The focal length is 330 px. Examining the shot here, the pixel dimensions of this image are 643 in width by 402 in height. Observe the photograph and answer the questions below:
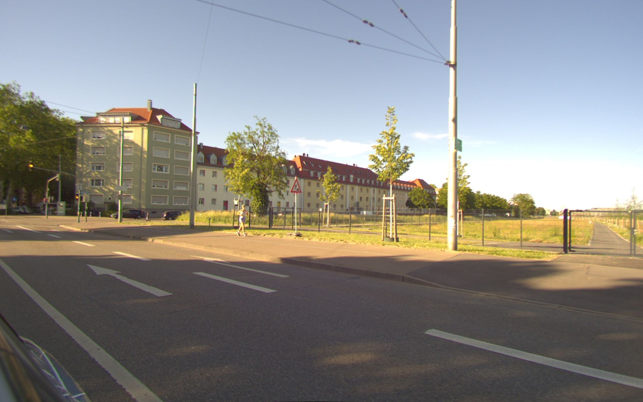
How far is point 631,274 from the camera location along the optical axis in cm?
819

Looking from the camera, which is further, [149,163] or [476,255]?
[149,163]

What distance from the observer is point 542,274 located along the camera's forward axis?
8.31m

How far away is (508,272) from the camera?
28.0 ft

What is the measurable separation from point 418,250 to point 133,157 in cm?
6219

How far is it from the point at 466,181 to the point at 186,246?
65.5 ft

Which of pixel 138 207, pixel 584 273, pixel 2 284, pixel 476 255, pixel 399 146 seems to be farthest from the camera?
pixel 138 207

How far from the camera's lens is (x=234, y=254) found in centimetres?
1281

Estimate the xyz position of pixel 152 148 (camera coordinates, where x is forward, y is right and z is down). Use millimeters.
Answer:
(61838, -30261, -9207)

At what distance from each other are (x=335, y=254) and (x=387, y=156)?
5.12 m

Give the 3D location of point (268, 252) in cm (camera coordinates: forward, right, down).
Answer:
(1306, -189, 200)

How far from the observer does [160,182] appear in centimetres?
6282

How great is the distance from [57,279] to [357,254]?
8.74m

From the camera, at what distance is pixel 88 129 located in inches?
2468

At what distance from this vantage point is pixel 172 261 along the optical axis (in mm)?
11467

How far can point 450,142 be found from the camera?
11.7 meters

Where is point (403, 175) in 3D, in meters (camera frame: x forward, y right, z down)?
(14.86, 3.85, -1.08)

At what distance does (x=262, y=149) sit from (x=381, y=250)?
146 feet

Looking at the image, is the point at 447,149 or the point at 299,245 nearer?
the point at 447,149

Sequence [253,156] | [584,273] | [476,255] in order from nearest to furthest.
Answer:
1. [584,273]
2. [476,255]
3. [253,156]

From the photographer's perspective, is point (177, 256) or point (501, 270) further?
point (177, 256)

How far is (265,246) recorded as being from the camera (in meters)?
14.9

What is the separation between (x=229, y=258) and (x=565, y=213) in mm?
13186
